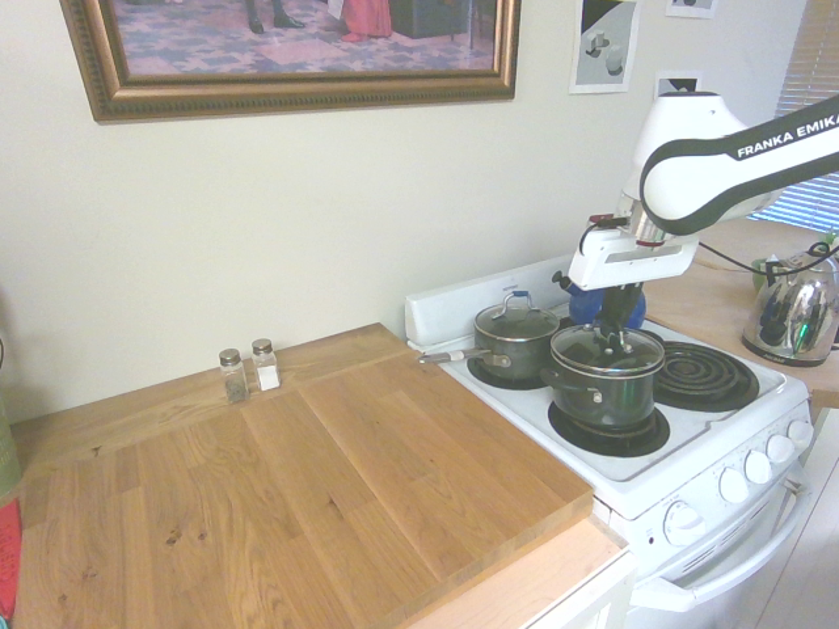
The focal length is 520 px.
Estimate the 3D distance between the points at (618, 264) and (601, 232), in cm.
5.5
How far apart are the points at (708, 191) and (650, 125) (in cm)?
15.7
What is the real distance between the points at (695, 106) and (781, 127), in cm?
15.4
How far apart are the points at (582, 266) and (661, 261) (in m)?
0.13
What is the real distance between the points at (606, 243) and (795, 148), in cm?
24.5
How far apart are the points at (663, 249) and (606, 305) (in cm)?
11.2
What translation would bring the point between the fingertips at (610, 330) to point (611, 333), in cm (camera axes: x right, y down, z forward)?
-0.3, 0.4, -1.4
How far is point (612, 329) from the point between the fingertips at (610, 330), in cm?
1.9
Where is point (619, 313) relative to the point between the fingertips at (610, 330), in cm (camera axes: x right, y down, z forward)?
0.2, -2.6, -3.2
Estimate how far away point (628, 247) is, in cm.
70.0
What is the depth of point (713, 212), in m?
0.52
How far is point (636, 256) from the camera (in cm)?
71.9
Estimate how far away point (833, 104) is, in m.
0.43
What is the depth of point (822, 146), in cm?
44.3
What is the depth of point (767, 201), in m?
0.58
